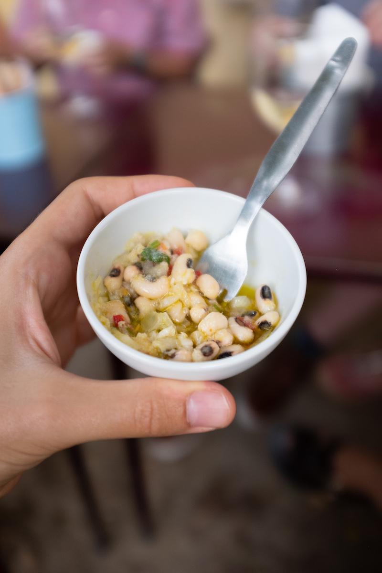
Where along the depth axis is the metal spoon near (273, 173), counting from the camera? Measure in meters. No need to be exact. Around 0.23 m.
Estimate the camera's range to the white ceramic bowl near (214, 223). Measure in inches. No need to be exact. The white ceramic bowl near (214, 223) sits about 10 in away.
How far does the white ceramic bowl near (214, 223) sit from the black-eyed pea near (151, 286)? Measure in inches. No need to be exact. Looks like 2 in.
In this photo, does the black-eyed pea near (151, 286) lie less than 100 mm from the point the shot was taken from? No
